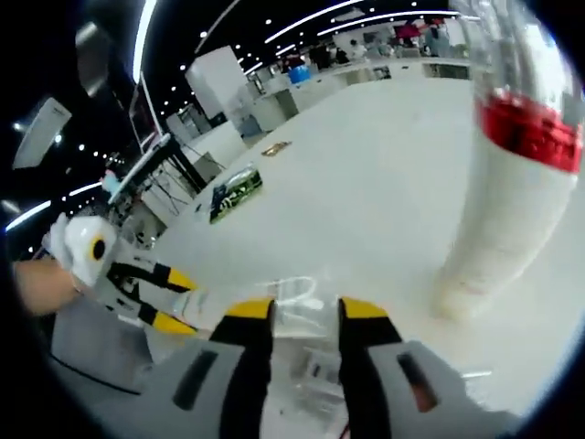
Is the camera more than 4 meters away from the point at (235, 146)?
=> No.
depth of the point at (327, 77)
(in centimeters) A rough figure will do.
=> 202 centimeters.
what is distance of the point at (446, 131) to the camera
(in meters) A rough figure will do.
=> 0.23 meters.
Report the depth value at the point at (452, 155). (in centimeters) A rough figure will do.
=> 19 centimeters.
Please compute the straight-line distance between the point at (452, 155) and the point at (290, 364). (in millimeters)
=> 297 millimeters.
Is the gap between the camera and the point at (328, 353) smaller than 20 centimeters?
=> Yes.
